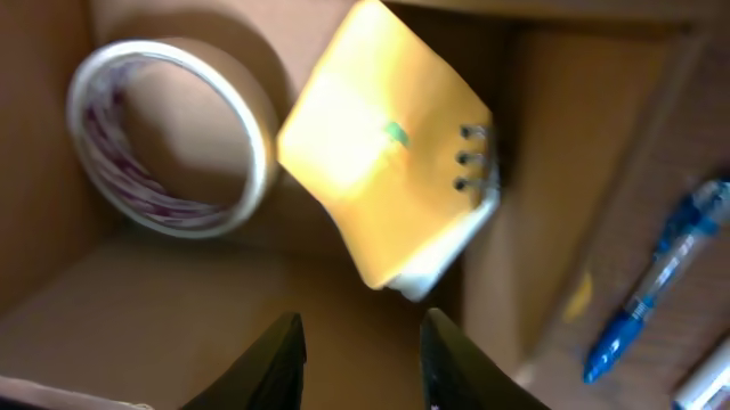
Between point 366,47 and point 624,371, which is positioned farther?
point 624,371

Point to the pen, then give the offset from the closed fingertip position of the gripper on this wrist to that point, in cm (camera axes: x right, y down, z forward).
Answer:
(653, 286), offset (14.7, 0.7, 8.9)

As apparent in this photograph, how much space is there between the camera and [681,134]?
0.509ft

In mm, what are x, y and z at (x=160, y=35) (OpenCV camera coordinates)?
(-89, -74, 163)

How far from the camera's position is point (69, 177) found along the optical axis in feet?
0.576

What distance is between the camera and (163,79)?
170 mm

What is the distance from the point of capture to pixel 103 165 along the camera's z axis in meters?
0.176

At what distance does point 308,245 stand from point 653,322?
0.194 meters

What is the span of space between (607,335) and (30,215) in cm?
29.3

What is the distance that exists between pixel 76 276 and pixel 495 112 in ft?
0.707

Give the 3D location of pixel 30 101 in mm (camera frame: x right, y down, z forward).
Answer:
(-138, -42, 152)

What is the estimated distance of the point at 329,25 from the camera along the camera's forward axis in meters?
0.151

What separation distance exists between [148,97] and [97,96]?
0.021 m

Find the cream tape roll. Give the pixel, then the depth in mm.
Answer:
(172, 137), 183 mm

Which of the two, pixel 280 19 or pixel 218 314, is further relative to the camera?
pixel 218 314

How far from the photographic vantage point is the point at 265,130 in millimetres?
160

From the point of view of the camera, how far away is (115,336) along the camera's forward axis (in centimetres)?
16.2

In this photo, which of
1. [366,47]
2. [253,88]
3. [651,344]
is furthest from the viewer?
[651,344]

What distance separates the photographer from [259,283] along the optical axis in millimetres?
195
